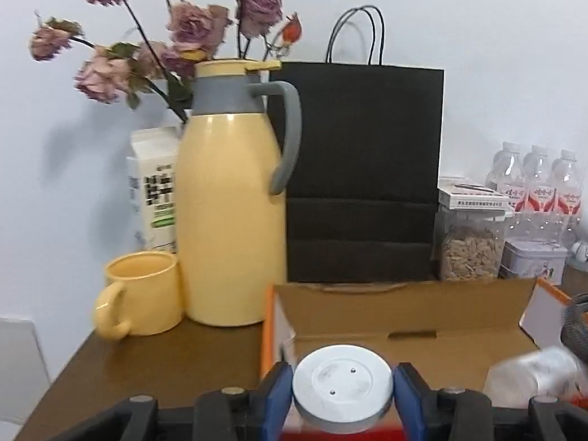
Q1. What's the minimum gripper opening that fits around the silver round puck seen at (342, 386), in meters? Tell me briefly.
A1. The silver round puck seen at (342, 386) is approximately 0.032 meters in width.

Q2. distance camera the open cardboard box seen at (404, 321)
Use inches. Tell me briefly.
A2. Measured from the camera, the open cardboard box seen at (404, 321) is 19.0 inches away.

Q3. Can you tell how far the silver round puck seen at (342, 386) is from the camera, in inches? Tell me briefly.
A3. The range from the camera to the silver round puck seen at (342, 386) is 5.2 inches.

